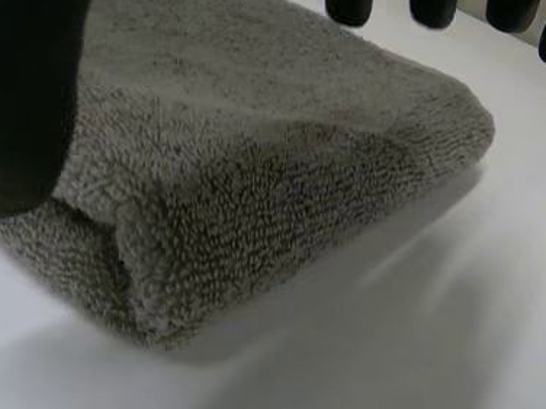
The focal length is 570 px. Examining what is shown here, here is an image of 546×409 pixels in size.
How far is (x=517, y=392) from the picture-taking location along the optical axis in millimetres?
194

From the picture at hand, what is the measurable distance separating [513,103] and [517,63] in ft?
0.440

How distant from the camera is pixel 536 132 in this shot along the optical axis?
1.258ft

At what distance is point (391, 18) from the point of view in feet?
1.721

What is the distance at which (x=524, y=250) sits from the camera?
0.259 m

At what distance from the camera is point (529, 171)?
323 millimetres

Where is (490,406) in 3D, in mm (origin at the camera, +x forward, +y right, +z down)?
(187, 73, 69)

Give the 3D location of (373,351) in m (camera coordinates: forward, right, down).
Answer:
(0.195, 0.035, 0.051)

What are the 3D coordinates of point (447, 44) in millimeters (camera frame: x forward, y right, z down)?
(506, 159, -147)

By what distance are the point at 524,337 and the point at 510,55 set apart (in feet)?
1.323

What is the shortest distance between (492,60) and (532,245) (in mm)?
300

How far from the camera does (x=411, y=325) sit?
207 mm

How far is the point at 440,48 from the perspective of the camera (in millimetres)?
485

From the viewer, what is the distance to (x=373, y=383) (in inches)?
7.25

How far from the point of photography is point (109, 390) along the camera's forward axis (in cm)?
16.7
